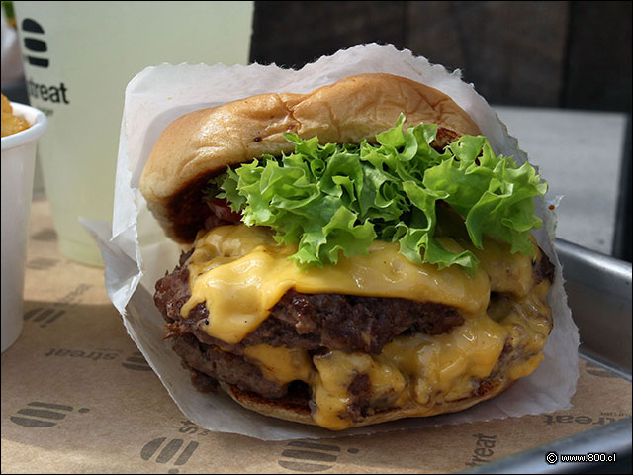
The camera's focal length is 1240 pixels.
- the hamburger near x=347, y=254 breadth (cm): 11.0
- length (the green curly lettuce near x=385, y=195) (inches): 3.4
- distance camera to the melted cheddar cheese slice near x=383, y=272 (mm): 320
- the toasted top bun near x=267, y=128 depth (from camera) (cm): 33.4
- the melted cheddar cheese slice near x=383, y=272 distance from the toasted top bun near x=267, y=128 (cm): 5.1
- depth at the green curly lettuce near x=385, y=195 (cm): 32.2
